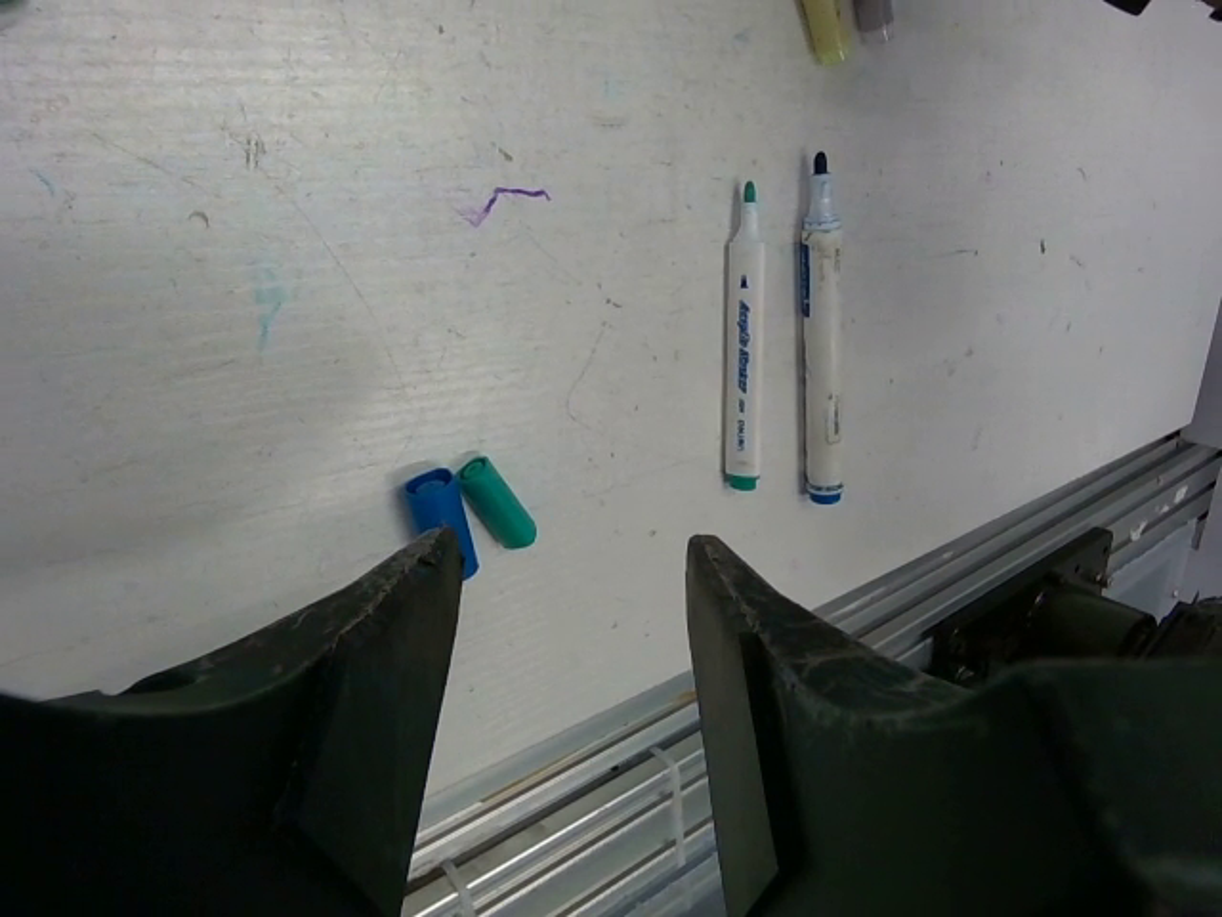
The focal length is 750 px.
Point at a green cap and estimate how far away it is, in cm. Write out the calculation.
Position in the image: (485, 488)
Edges: (466, 463), (525, 546)
Size in the image = √((525 − 466)² + (546 − 463)²) = 102 px
Actual size ≈ 3.2 cm
Distance from the camera = focal length × actual size ÷ size in the image = 750 × 3.2 ÷ 102 = 23.5 cm
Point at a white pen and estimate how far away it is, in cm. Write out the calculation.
Position in the image: (821, 228)
Edges: (820, 153), (822, 503)
Size in the image = √((822 − 820)² + (503 − 153)²) = 350 px
Actual size ≈ 13.7 cm
Distance from the camera = focal length × actual size ÷ size in the image = 750 × 13.7 ÷ 350 = 29.4 cm
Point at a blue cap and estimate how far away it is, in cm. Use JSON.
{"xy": [434, 495], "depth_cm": 21.1}
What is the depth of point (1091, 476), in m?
0.51
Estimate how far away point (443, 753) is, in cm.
25.2
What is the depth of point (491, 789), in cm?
28.7
